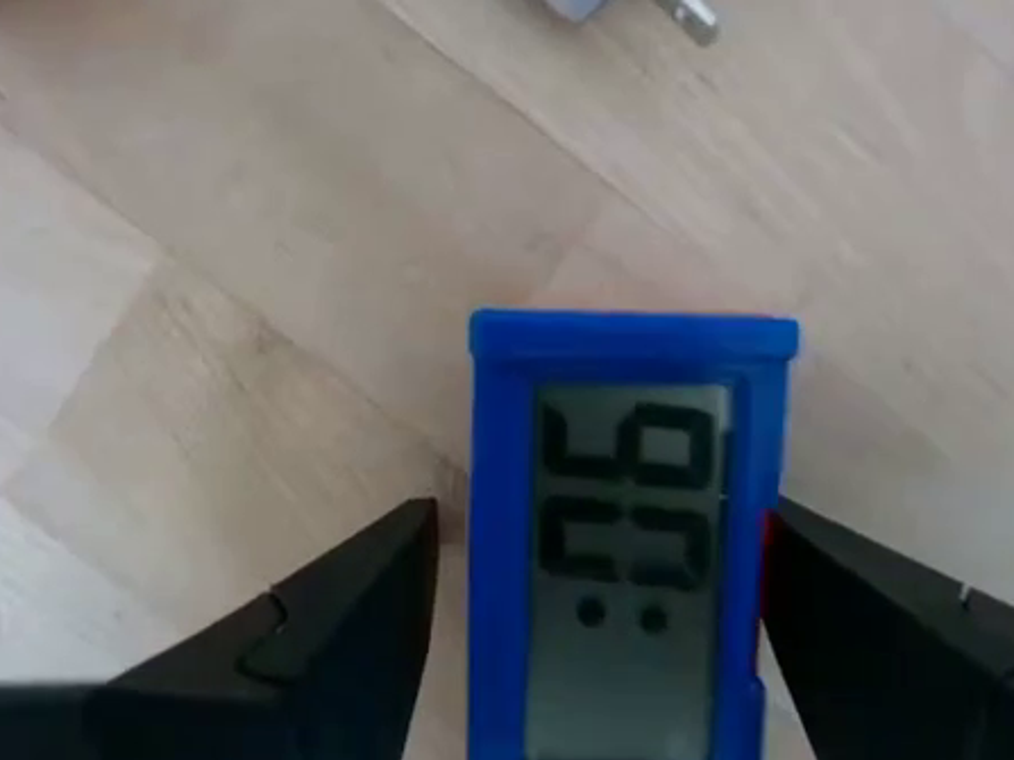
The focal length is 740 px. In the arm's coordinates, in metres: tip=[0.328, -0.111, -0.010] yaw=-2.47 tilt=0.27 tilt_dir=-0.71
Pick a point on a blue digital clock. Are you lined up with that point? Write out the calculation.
Blue digital clock: at (634, 556)
Spot straight below the gripper: (605, 529)
Offset right in the picture: about 0.003 m
Offset up in the picture: about 0.001 m
Picture right, in the arm's axes = (cos(yaw), sin(yaw)) = (cos(-2.47), sin(-2.47)) = (-0.783, -0.622)
Picture up, in the arm's axes = (-sin(yaw), cos(yaw)) = (0.622, -0.783)
Move = offset right * picture right + offset up * picture up = 0.003 * (-0.783, -0.622) + 0.001 * (0.622, -0.783) = (-0.002, -0.003) m
New position = tip + move = (0.328, -0.111) + (-0.002, -0.003) = (0.326, -0.114) m
Length of the move = sqrt((-0.002)^2 + (-0.003)^2) = 0.004 m
Lined up (within 0.02 m)? 0.004 < 0.02, so yes
